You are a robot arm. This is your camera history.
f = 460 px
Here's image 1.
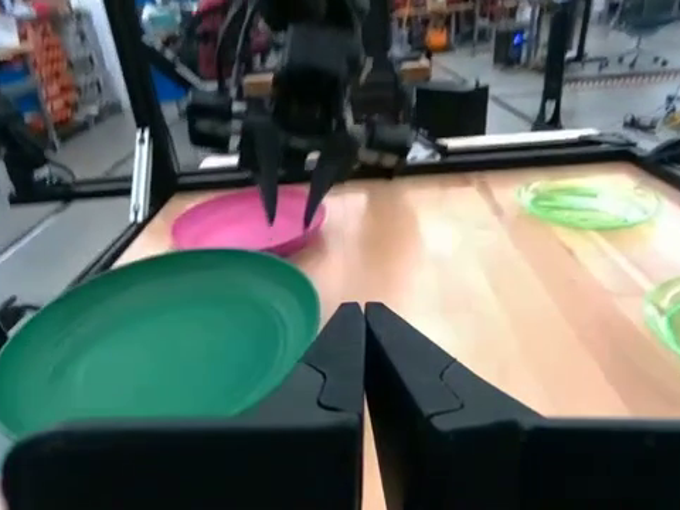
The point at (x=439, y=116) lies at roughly 2.530 m from the camera.
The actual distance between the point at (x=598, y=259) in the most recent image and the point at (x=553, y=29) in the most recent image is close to 3.537 m.
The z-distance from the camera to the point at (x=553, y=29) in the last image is 3.355 m.
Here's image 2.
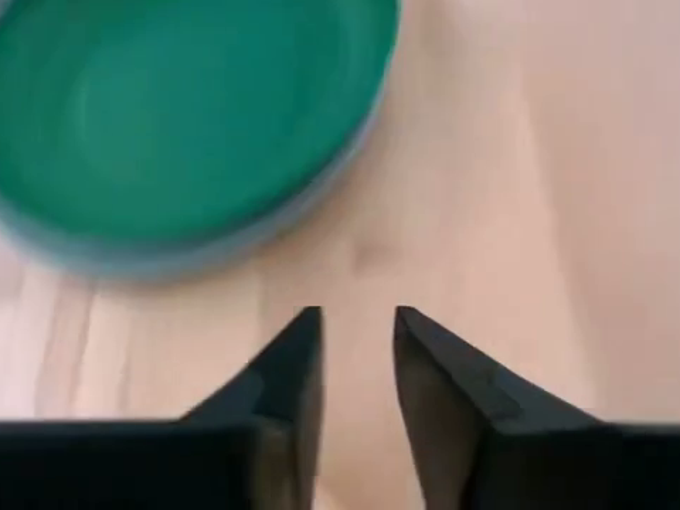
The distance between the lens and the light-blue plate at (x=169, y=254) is 0.222 m.
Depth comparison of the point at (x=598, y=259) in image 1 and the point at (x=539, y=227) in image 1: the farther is the point at (x=539, y=227) in image 1.
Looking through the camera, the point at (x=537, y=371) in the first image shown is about 0.346 m away.
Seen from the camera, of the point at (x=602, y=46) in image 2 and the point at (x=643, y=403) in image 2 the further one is the point at (x=602, y=46) in image 2.
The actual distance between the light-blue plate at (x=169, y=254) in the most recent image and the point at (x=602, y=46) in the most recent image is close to 0.244 m.
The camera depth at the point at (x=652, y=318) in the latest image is 0.196 m.
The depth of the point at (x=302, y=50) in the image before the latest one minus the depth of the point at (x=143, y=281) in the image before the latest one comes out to -0.099 m.
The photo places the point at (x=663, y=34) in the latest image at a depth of 0.238 m.
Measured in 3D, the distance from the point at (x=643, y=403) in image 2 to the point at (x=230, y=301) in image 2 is 0.184 m.
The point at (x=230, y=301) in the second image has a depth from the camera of 0.230 m.
